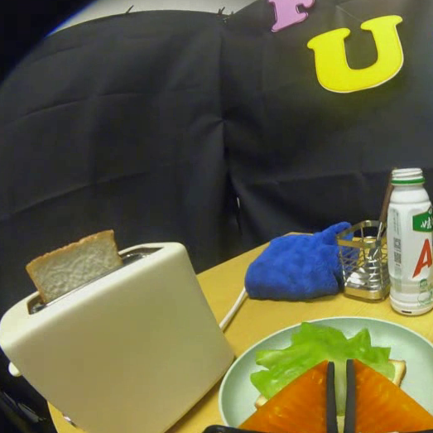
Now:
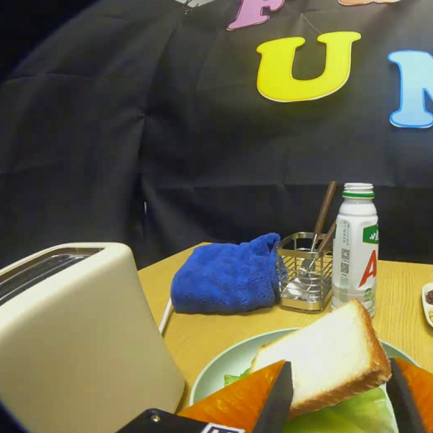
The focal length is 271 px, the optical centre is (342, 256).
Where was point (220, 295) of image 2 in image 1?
[287, 283]
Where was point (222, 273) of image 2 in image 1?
[290, 263]
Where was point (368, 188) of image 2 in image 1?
[417, 173]
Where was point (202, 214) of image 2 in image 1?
[289, 207]
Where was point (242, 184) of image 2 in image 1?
[324, 175]
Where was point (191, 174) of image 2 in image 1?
[275, 170]
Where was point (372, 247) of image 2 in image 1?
[424, 236]
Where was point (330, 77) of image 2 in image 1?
[386, 62]
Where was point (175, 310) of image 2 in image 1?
[248, 297]
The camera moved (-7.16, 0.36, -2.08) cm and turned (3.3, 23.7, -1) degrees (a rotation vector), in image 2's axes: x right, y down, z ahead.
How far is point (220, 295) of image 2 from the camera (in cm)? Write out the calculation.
Match in image 1: (287, 283)
Lens distortion: too large to triangulate
Depth by eye ≈ 36.5 cm
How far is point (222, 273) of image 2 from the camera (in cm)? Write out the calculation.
Match in image 1: (290, 263)
Lens distortion: too large to triangulate
Depth by eye ≈ 38.9 cm
